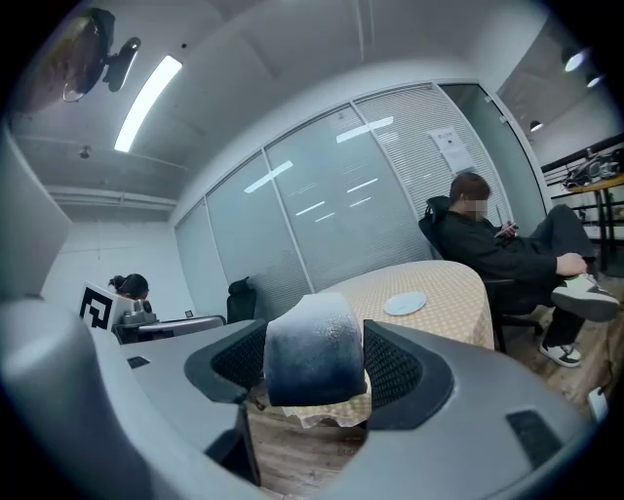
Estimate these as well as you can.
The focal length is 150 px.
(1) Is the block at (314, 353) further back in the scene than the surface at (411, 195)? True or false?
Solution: false
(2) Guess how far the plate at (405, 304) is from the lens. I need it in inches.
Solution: It's about 17.2 inches away.
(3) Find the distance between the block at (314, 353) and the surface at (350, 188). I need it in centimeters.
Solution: Roughly 131.8 centimeters in a straight line.
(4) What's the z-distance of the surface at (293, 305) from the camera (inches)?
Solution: 55.9 inches or so.
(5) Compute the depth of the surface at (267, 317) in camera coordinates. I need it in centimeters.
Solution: Roughly 152.2 centimeters.
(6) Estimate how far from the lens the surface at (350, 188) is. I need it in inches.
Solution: Somewhere near 47.9 inches.
